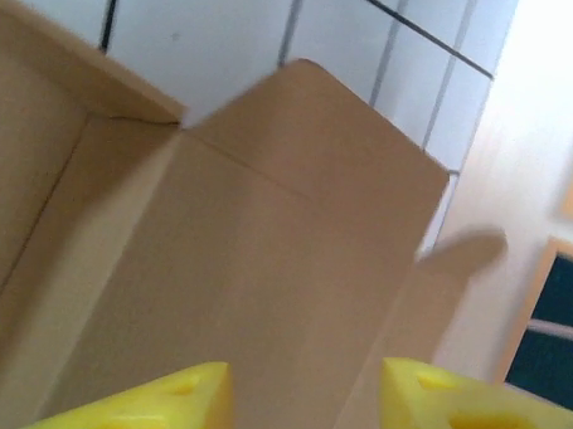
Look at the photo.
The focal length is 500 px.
measured depth of pixel (418, 266) (inches): 10.1
pixel (323, 336) camera distance (inches): 9.1
deeper object, pixel (394, 35) vs pixel (452, 225): pixel (452, 225)
nearest to cam (pixel (416, 305)|pixel (558, 14)): pixel (416, 305)
range pixel (558, 14) to pixel (481, 352) (inches): 13.0
pixel (481, 352) distance from viewpoint (inches): 19.5
